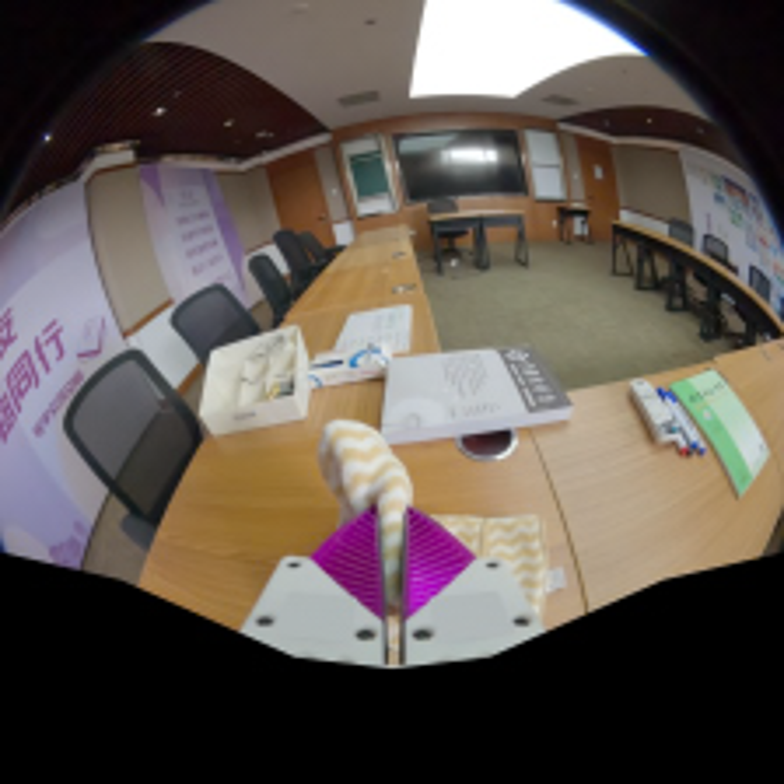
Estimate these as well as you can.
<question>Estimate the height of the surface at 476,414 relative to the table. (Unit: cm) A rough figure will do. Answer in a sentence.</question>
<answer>It's 3 cm up.</answer>
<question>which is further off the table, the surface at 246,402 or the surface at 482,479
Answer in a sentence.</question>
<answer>It's the surface at 246,402.</answer>
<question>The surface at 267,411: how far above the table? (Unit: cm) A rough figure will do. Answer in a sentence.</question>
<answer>It's 3 cm up.</answer>
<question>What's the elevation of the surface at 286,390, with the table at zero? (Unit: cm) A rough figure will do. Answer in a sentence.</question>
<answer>It's 5 cm up.</answer>
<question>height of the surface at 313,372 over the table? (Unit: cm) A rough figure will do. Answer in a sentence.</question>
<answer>It's 3 cm up.</answer>
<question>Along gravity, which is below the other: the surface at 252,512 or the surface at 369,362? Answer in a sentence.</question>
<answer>The surface at 252,512 is lower.</answer>
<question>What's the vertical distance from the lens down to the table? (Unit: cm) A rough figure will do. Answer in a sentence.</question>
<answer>The camera is at 32 cm.</answer>
